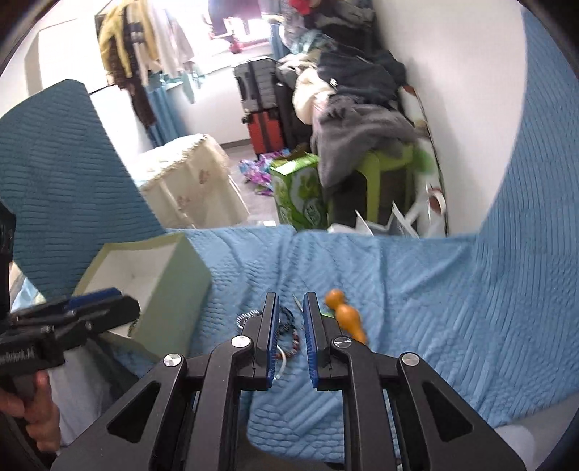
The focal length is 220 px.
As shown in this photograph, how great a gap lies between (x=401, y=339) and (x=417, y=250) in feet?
0.538

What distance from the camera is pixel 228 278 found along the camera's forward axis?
0.364 m

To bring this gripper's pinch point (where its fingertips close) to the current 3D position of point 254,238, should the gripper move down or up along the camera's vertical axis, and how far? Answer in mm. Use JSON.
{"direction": "up", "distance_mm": 43}

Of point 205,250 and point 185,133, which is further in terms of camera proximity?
point 185,133

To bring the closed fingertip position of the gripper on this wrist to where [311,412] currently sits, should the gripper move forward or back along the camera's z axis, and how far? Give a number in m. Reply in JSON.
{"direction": "forward", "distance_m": 0.064}

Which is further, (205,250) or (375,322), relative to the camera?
(205,250)

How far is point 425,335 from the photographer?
233 millimetres

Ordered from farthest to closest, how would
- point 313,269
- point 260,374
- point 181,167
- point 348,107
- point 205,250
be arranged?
point 181,167
point 348,107
point 205,250
point 313,269
point 260,374

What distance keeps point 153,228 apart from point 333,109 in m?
0.614

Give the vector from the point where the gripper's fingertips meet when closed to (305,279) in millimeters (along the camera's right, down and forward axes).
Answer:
(26, 20, 203)

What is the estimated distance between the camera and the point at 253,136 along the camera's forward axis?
1.502 m

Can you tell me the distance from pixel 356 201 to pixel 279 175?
1.034 feet

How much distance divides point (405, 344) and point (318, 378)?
232 mm

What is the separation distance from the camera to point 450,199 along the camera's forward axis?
552mm

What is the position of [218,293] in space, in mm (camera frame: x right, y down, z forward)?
(-112, 84, 345)

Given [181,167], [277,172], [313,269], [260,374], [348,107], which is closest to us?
[260,374]

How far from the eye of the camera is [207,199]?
2.522 ft

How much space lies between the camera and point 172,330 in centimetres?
24.8

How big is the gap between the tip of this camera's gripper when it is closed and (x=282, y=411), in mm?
170

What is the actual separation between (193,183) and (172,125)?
1.854 m

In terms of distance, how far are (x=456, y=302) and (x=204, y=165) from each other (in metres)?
0.817

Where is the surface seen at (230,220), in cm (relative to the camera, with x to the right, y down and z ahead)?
(-24.4, -9.1, 93.4)

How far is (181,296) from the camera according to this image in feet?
0.911

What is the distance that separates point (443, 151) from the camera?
1.808 ft

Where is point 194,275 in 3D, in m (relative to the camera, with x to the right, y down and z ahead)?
(-0.141, 0.050, 0.315)

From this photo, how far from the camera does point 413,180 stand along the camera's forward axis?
66.9 cm

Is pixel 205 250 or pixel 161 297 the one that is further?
pixel 205 250
